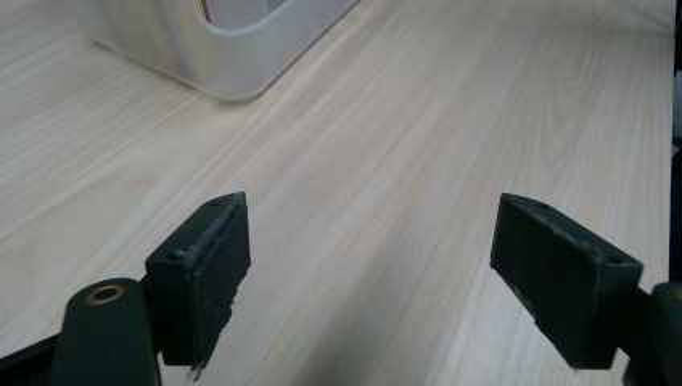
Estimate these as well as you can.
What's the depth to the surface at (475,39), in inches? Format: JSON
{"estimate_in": 10.6}

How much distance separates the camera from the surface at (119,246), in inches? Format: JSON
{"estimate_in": 6.0}

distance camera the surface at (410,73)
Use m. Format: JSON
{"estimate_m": 0.239}

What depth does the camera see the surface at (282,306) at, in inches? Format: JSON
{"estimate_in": 5.7}

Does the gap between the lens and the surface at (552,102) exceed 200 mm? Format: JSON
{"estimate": true}

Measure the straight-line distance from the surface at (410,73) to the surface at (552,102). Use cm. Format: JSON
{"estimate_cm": 9.9}

